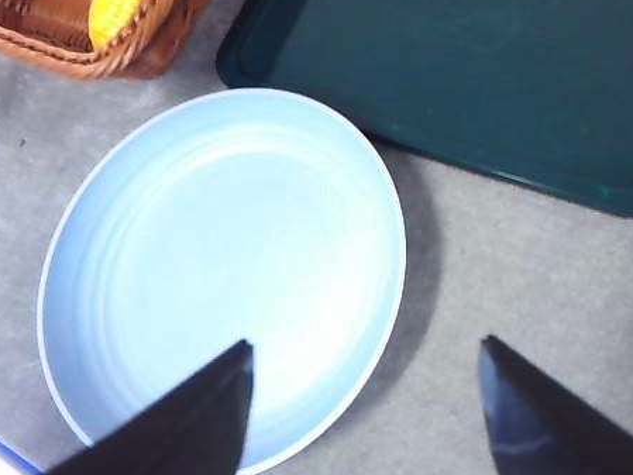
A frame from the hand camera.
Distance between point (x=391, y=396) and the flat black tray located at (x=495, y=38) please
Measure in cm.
18.9
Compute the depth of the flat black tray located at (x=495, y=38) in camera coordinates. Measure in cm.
32.3
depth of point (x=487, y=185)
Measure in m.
0.304
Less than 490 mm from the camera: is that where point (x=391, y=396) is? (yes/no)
Yes
